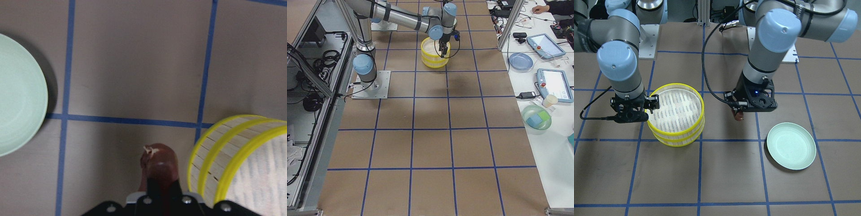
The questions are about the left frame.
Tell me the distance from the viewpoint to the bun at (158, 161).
5.7 in
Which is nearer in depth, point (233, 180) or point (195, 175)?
point (233, 180)
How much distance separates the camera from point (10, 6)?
13.1 in
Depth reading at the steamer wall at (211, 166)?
12.4 in
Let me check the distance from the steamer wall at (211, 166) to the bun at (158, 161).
7.9 in
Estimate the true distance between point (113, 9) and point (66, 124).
8.4 in
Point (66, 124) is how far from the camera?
14.2 in
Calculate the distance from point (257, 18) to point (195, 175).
12.1 in
